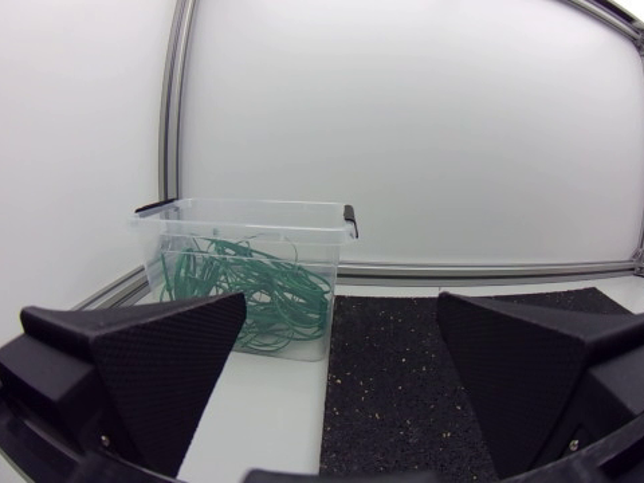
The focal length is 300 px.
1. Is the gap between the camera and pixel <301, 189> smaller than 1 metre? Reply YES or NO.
YES.
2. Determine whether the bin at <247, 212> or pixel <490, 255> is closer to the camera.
The bin at <247, 212>.
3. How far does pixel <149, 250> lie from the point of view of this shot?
335 millimetres.
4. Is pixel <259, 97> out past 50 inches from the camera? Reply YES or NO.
NO.
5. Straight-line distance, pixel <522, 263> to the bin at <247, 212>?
624 millimetres.
